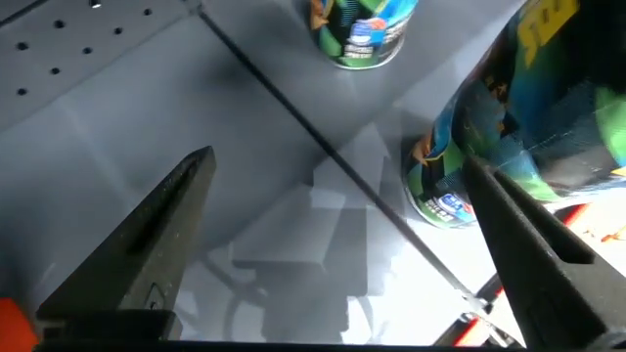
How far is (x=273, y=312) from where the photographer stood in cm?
19.3

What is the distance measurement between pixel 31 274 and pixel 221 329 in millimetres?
123

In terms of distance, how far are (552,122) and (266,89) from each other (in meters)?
0.185

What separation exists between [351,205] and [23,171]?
0.222m

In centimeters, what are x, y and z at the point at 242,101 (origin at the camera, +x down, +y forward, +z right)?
(-5.8, 23.7, -4.9)

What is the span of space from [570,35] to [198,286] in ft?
0.664

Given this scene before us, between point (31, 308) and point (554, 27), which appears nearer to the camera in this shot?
point (554, 27)

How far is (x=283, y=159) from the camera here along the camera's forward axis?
223 millimetres

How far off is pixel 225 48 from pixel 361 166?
0.455 ft

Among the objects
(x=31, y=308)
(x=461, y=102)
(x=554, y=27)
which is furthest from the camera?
(x=31, y=308)

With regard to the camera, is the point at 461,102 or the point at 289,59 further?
the point at 289,59

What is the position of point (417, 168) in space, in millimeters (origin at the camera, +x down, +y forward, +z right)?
(-8, 193, 63)

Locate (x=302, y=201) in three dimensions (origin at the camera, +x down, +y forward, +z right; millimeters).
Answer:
(13, 214, -5)

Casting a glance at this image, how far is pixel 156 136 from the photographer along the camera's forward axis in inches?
9.06

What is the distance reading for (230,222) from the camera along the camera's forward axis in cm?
21.0

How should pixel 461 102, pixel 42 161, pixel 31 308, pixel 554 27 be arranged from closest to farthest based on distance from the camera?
pixel 554 27 → pixel 461 102 → pixel 31 308 → pixel 42 161

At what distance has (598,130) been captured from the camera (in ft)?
0.277

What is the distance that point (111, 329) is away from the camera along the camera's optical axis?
0.062 metres

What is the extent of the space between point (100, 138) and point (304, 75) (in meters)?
0.151

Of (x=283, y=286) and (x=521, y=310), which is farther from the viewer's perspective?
(x=283, y=286)

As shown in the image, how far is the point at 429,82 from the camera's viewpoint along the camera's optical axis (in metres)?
0.241

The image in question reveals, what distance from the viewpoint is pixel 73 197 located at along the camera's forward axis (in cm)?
21.8

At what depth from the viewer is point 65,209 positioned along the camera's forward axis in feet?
0.707
